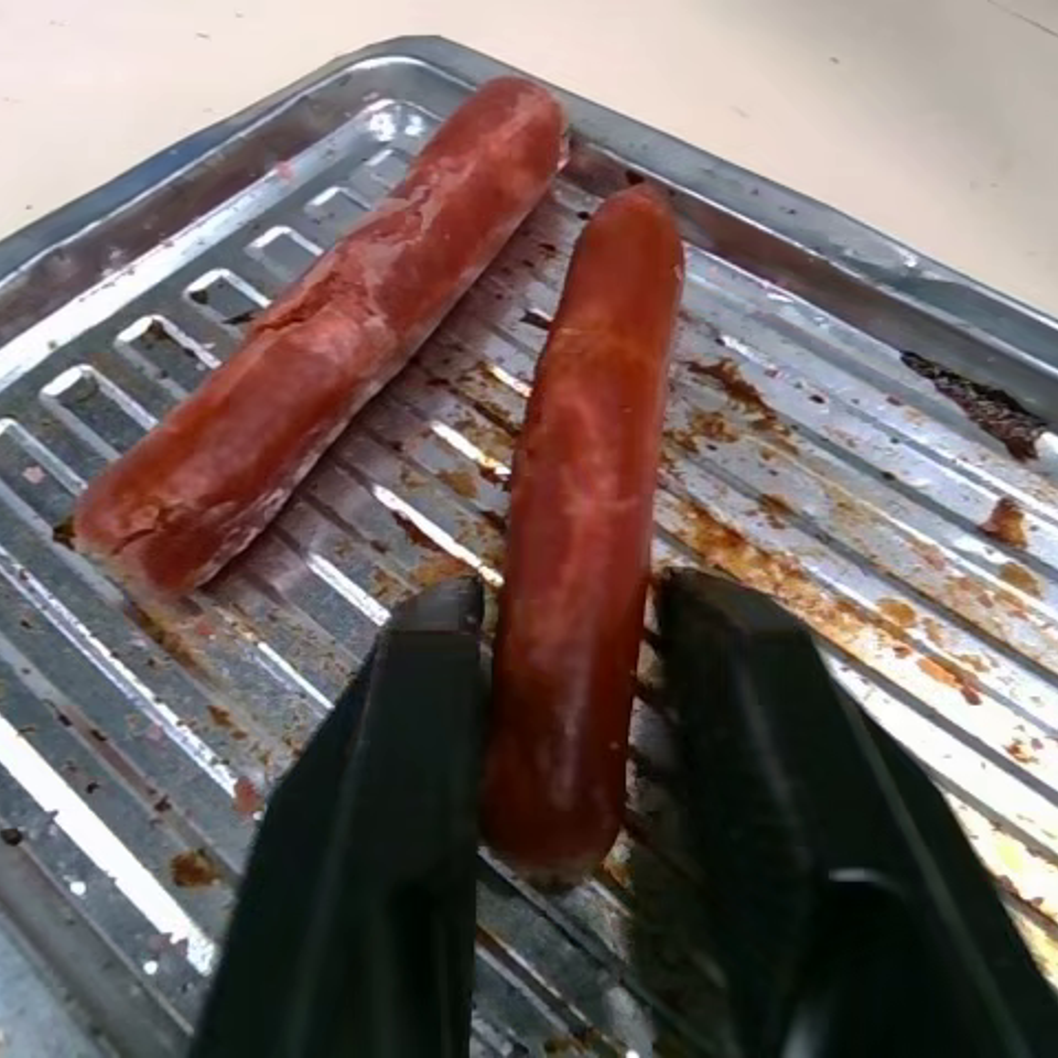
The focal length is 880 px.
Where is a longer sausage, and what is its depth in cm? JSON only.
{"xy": [316, 344], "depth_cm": 10.7}
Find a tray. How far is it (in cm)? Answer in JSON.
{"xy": [40, 375], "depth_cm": 12.4}
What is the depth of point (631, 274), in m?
0.111
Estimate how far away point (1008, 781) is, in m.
0.095
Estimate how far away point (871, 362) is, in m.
0.127
